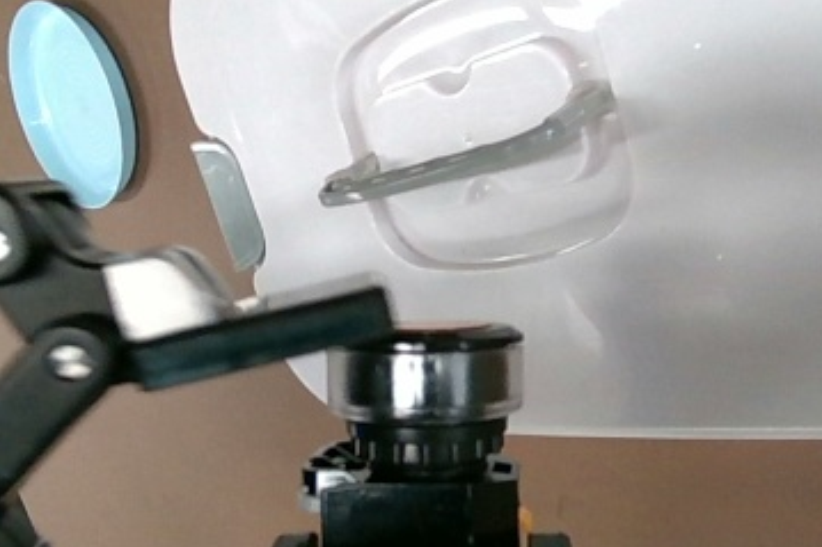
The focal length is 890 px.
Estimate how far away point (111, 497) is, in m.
1.023
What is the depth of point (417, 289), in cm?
36.2
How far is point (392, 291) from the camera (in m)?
0.371
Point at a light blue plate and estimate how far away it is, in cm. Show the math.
Pixel: (69, 88)
Edges: (43, 0), (102, 205)
Span in pixels = sqrt((102 - 43)^2 + (205 - 0)^2) = 213 px
True span: about 17.9 cm
Distance from the camera = focal length * true span / span in pixels = 890 * 17.9 / 213 = 74.8 cm
